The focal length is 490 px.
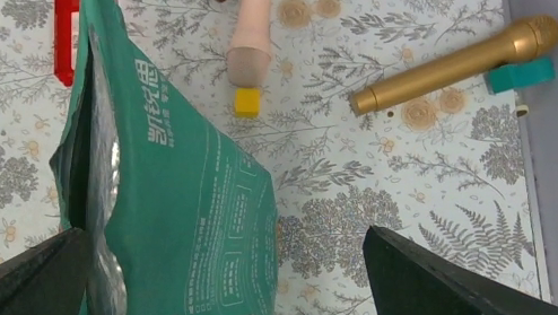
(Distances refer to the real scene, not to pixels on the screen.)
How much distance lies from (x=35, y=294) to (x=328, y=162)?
45.9cm

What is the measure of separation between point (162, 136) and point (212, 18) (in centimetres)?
38.9

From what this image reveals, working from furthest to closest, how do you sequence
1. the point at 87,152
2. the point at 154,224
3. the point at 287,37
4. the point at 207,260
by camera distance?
the point at 287,37
the point at 207,260
the point at 154,224
the point at 87,152

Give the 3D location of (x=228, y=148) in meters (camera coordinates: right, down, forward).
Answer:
(-0.029, -0.005, 0.273)

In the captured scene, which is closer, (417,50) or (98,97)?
(98,97)

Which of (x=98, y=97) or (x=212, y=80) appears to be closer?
(x=98, y=97)

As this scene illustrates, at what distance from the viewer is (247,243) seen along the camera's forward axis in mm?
303

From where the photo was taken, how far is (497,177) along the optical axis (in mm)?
566

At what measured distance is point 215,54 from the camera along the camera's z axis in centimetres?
55.9

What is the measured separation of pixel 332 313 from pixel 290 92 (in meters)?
0.246

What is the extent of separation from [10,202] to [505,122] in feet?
1.830

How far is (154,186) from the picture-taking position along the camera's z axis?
7.79 inches

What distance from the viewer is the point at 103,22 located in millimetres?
180

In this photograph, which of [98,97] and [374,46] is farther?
[374,46]

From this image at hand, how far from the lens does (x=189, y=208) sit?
227 mm

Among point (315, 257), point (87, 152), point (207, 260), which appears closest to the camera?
point (87, 152)

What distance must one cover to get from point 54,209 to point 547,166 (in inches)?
21.42

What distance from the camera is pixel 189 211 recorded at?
0.227 metres

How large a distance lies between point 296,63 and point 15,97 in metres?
0.321

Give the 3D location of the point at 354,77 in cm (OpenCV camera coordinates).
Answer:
(8.3, -9.1, 57.1)

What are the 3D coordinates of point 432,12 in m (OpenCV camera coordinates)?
(0.175, -0.168, 0.595)

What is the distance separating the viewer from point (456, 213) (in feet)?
1.815

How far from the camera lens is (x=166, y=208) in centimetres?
20.7
